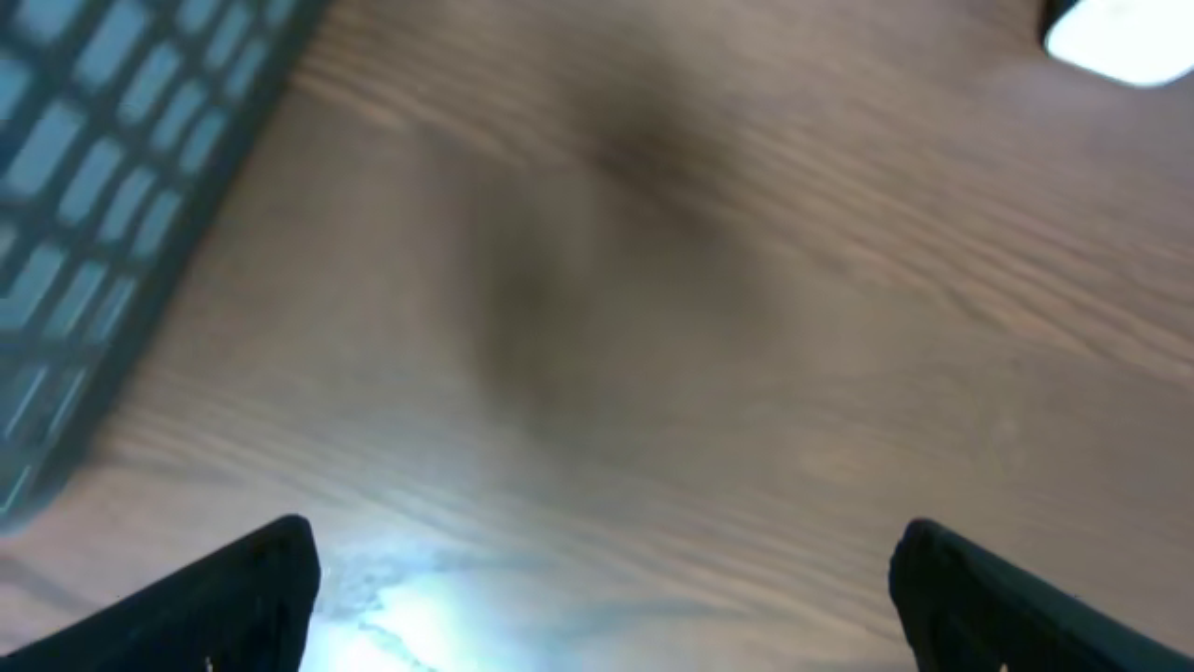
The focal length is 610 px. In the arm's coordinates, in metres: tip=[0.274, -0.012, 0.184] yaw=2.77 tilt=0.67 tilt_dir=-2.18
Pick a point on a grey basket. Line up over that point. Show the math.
Grey basket: at (112, 170)
Going straight down, the gripper lands at: (525, 485)
Gap right in the picture ≈ -0.143 m
Gap up in the picture ≈ 0.104 m
Picture right, in the arm's axes = (cos(yaw), sin(yaw)) = (cos(2.77), sin(2.77)) = (-0.932, 0.363)
Picture up, in the arm's axes = (-sin(yaw), cos(yaw)) = (-0.363, -0.932)
Move = gap right * picture right + gap up * picture up = -0.143 * (-0.932, 0.363) + 0.104 * (-0.363, -0.932) = (0.096, -0.149) m
New position = tip + move = (0.274, -0.012) + (0.096, -0.149) = (0.370, -0.161) m
Distance to move = sqrt(0.096^2 + (-0.149)^2) = 0.177 m
Lined up already (within 0.02 m)? 0.177 >= 0.02, so no
